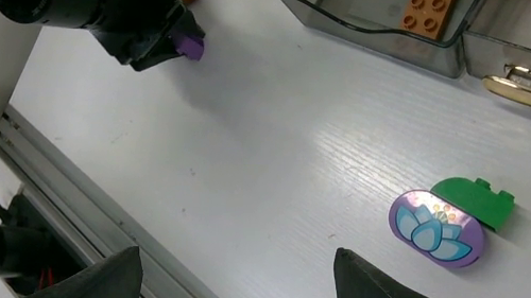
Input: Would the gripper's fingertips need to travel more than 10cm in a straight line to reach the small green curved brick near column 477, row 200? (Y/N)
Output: Y
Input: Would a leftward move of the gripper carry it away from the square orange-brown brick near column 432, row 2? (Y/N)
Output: Y
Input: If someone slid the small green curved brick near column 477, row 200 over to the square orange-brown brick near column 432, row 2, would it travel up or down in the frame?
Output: up
